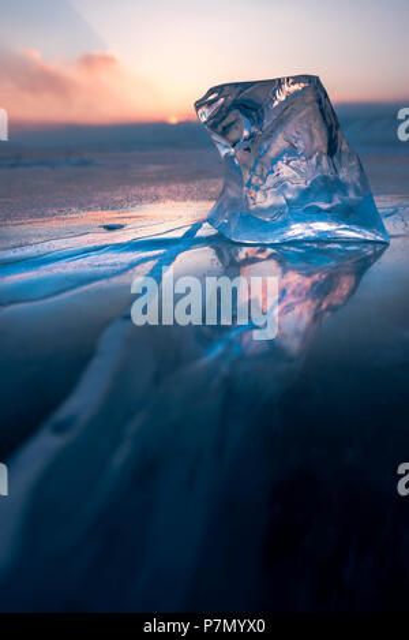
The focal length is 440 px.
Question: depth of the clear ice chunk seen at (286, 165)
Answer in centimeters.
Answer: approximately 72.8 centimeters

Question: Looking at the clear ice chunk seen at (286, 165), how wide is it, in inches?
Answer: approximately 13.4 inches

